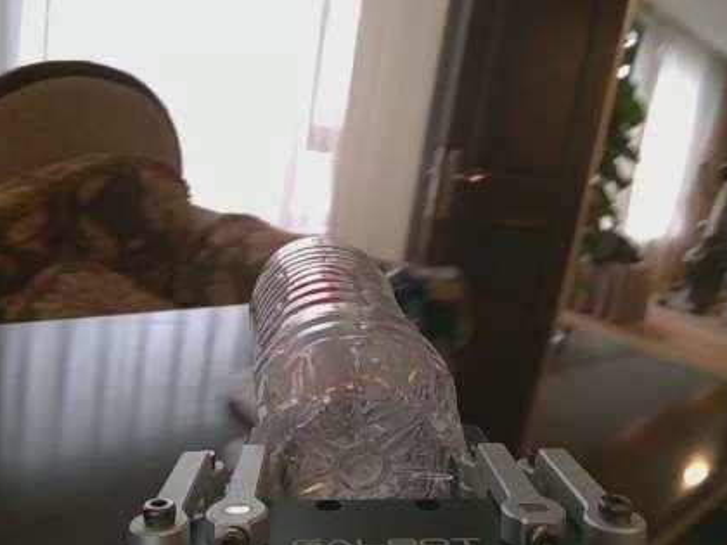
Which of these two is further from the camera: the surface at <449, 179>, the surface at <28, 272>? surface at <449, 179>
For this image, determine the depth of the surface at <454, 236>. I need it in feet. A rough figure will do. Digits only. 8
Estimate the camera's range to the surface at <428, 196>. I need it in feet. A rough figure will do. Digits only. 8
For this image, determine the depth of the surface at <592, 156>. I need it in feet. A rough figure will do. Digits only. 9
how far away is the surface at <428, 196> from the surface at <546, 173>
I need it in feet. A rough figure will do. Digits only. 2
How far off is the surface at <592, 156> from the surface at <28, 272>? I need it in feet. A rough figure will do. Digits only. 7
